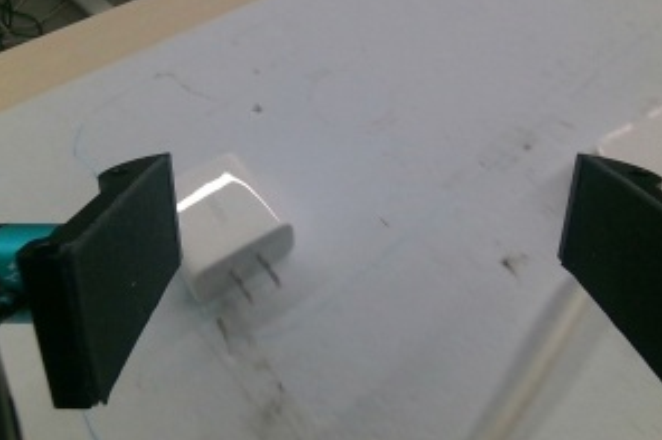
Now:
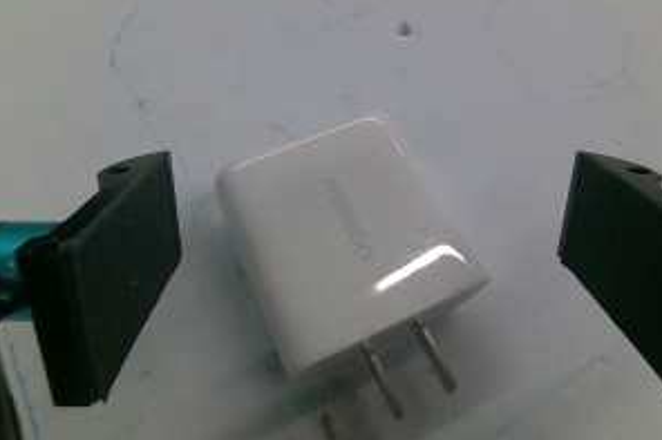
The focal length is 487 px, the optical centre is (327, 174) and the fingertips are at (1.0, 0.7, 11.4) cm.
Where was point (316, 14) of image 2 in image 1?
[201, 107]
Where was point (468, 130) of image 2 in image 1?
[296, 159]
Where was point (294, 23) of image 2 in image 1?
[188, 114]
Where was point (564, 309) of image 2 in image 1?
[351, 244]
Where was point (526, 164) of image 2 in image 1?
[331, 172]
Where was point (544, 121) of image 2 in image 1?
[342, 147]
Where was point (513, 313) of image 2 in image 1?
[322, 251]
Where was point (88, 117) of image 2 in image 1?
[63, 188]
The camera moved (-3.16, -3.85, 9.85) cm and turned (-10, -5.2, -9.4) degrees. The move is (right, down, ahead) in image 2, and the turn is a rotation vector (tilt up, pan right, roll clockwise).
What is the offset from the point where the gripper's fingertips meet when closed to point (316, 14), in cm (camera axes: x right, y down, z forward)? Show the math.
Match in image 1: (201, 107)
Lens distortion: small
With the camera's turn undone = (201, 107) rotated by (10, 5.2, 9.4) degrees = (263, 3)
Parallax in x = 263 − 316 = -53 px
Pixels from centre = 263 − 327 = -64 px
Depth = (focal length × move right − pixels from centre × move ahead) ÷ parallax = (487 × (-3.16) − (-64) × 9.85) ÷ (-53) = (-1538.92 − (-630.4)) ÷ (-53) = -908.52 ÷ (-53) = 17.1 cm
Right of the camera = (x − centre x) × depth ÷ focal length = (316 − 327) × 17.1 ÷ 487 = -0.4 cm
Down from the camera = (y − centre y) × depth ÷ focal length = (14 − 174) × 17.1 ÷ 487 = -5.6 cm
Offset = (right, down, depth) − fingertips = (-0.4, -5.6, 17.1) − (1.0, 0.7, 11.4) = (-1.4, -6.3, 5.7) cm
Between the fingers? no
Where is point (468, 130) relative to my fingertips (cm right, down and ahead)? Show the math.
Match in image 1: (296, 159)
Lens distortion: small
With the camera's turn undone = (296, 159) rotated by (10, 5.2, 9.4) degrees = (350, 72)
Parallax in x = 350 − 468 = -118 px
Pixels from centre = 350 − 327 = 23 px
Depth = (focal length × move right − pixels from centre × move ahead) ÷ parallax = (487 × (-3.16) − 23 × 9.85) ÷ (-118) = (-1538.92 − 226.55) ÷ (-118) = -1765.47 ÷ (-118) = 15.0 cm
Right of the camera = (x − centre x) × depth ÷ focal length = (468 − 327) × 15.0 ÷ 487 = 4.3 cm
Down from the camera = (y − centre y) × depth ÷ focal length = (130 − 174) × 15.0 ÷ 487 = -1.4 cm
Offset = (right, down, depth) − fingertips = (4.3, -1.4, 15.0) − (1.0, 0.7, 11.4) = (3.3, -2.1, 3.6) cm
Between the fingers? no
